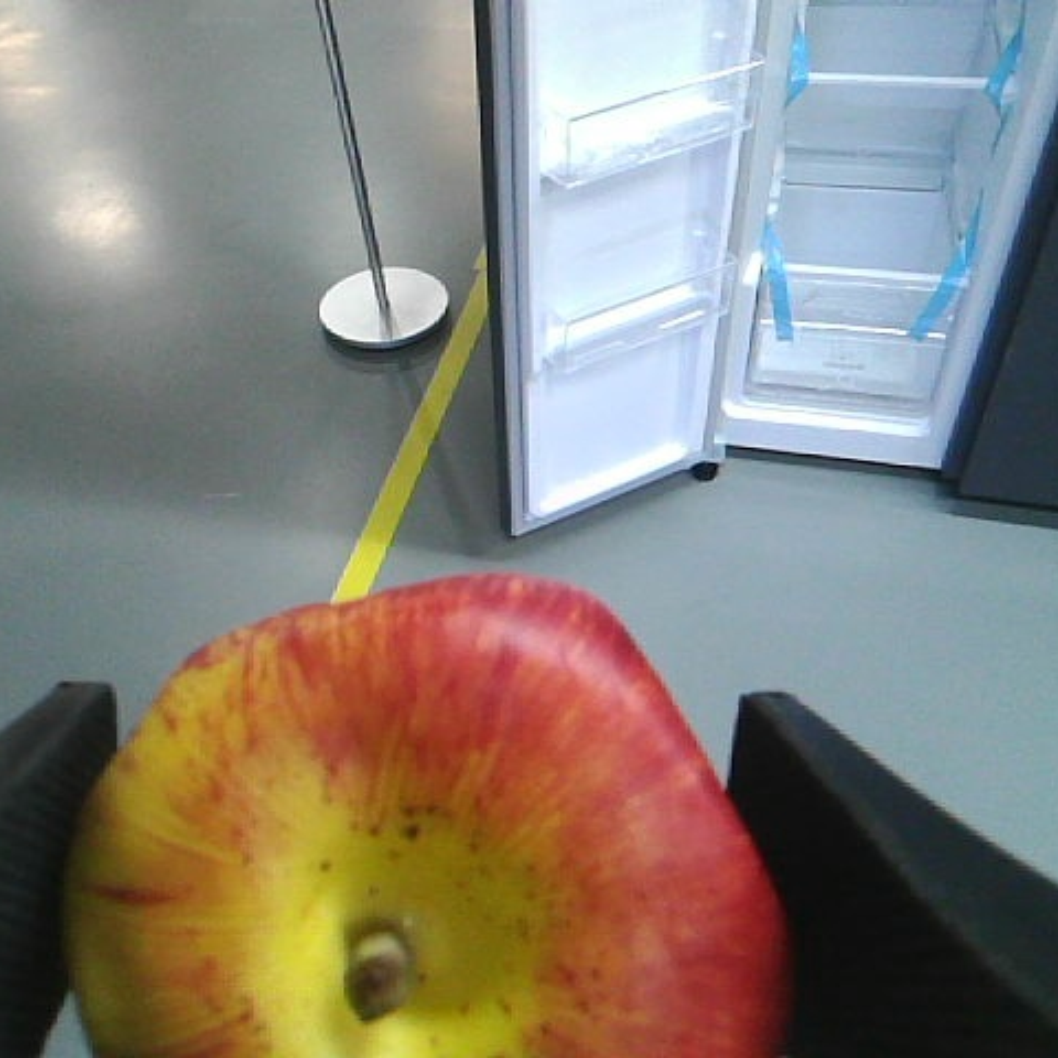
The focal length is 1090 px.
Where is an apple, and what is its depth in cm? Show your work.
Position in the image: (422, 821)
Endpoints: (82, 815), (737, 815)
Size in pixels = 737 - 82 = 655 px
Physical size ~ 6.0 cm
Depth = focal length * physical size / size in pixels = 1090 * 6.0 / 655 = 10.0 cm
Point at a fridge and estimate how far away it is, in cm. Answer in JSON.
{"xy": [754, 203], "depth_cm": 151.5}
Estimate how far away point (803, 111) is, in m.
1.871
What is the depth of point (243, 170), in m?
2.849
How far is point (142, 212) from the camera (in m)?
2.731
